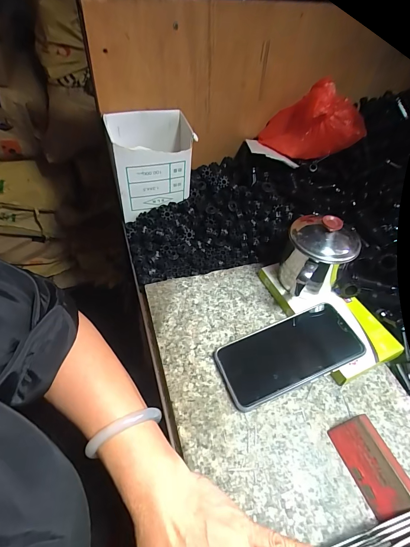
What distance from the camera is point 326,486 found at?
10.61 inches

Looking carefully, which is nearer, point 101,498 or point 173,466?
point 173,466

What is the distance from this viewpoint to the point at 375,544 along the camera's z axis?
8.99 inches

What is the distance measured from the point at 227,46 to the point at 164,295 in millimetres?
341

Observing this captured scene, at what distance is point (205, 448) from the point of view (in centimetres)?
28.3

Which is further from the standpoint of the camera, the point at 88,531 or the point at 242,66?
the point at 242,66

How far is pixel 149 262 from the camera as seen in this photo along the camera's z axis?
1.444 ft

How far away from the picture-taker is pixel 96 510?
1.225ft

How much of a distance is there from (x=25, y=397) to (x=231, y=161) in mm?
480

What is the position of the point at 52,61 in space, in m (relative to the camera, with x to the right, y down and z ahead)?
(-0.395, -0.548, 0.761)

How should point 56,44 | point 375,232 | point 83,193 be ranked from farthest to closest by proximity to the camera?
point 83,193 > point 56,44 > point 375,232

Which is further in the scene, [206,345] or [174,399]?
[206,345]

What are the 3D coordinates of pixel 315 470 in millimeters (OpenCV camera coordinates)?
(104, 185, 277)

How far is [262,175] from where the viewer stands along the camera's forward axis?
0.515 metres

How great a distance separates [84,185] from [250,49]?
0.693 meters

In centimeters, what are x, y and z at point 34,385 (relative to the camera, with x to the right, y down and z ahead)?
(-15.4, 10.2, 26.7)

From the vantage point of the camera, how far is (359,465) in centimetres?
27.3

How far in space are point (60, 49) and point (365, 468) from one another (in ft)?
3.303

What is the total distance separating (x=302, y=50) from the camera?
17.53 inches

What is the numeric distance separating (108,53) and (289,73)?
27.6 cm

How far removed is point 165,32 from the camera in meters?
0.349

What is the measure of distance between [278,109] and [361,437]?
19.57 inches

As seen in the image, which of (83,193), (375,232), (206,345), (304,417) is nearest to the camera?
(304,417)
